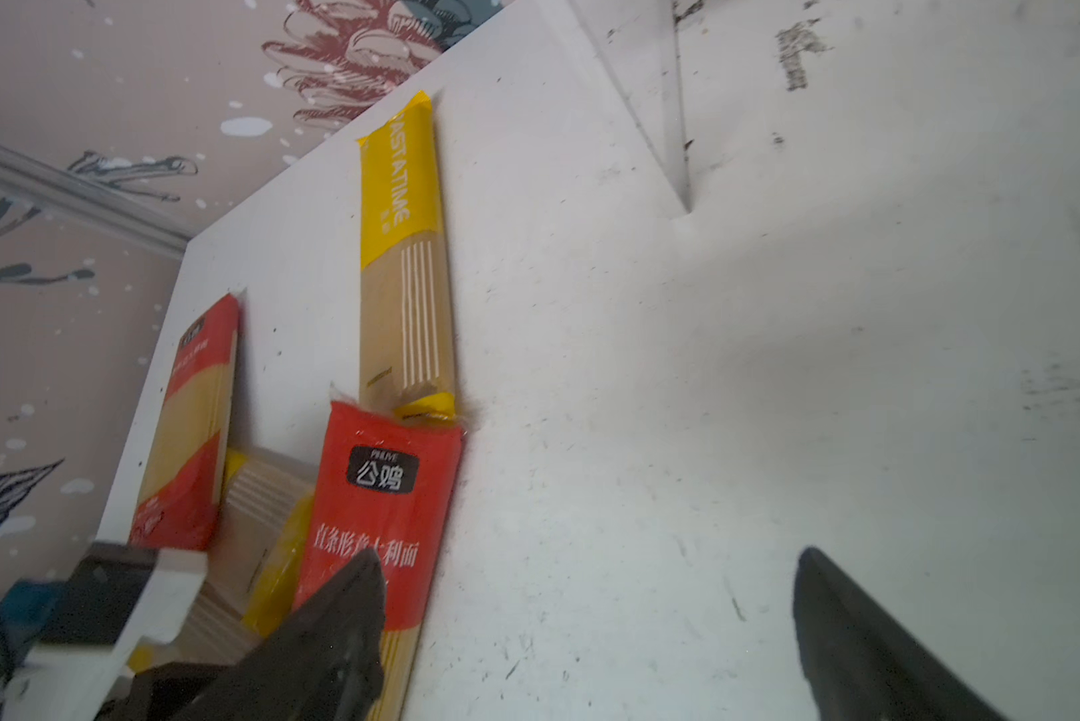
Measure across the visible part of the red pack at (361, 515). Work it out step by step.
True span ≈ 7.4 cm
Opposite edges: (313, 505), (442, 533)
Apparent span = √((442 − 313)² + (533 − 505)²) = 132 px
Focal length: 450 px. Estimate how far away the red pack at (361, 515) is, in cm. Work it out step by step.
Depth = focal length × true span ÷ apparent span = 450 × 7.4 ÷ 132 = 25.2 cm
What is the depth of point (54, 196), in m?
0.600
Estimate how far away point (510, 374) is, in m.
0.291
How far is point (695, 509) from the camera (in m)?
0.211
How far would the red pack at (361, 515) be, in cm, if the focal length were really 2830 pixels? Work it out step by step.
Depth = focal length × true span ÷ apparent span = 2830 × 7.4 ÷ 132 = 158.7 cm
